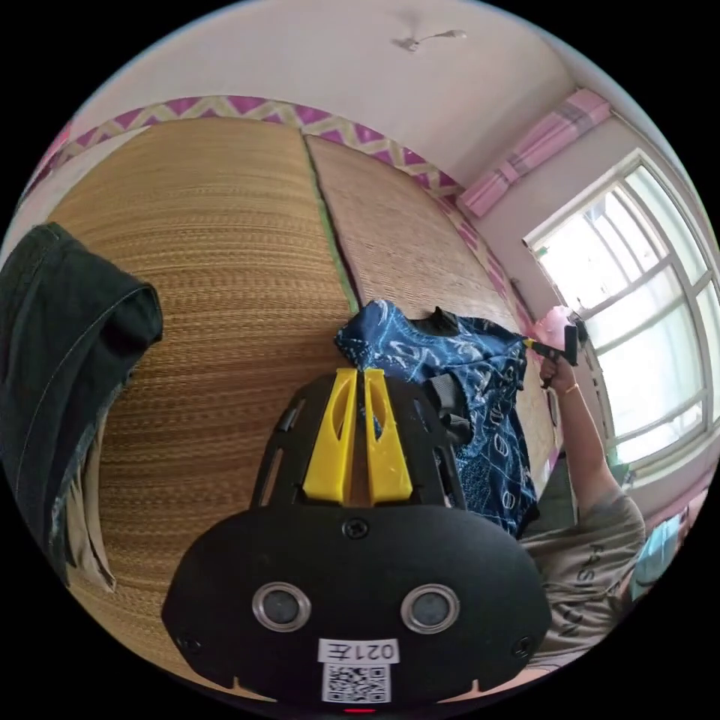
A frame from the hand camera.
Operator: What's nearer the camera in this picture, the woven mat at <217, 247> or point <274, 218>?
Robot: the woven mat at <217, 247>
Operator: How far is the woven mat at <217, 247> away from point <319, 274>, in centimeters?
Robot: about 25.5 centimeters
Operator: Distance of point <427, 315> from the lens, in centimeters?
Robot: about 67.8 centimeters
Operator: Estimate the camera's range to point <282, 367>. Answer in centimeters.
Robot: about 35.3 centimeters
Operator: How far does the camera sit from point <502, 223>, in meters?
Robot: about 1.769 meters
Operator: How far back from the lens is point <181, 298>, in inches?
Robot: about 11.7 inches
